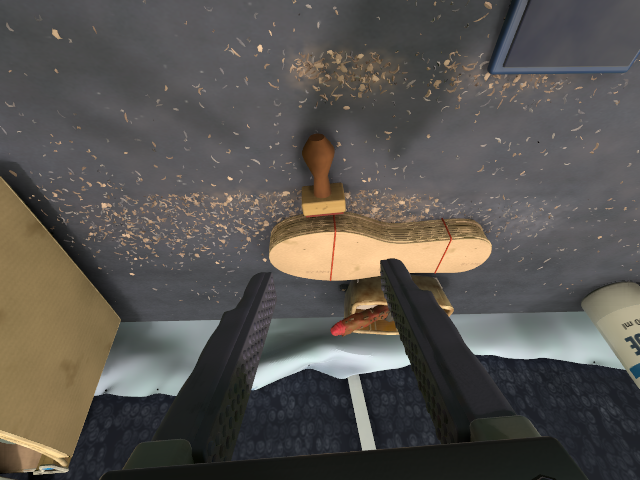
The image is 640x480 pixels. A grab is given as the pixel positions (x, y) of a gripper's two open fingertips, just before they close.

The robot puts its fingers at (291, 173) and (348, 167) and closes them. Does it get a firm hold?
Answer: Yes

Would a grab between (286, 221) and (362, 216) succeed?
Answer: No

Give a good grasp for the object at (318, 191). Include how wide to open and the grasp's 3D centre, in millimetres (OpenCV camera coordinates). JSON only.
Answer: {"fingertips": [[297, 172], [342, 168]], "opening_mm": 39, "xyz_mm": [0, -60, 271]}

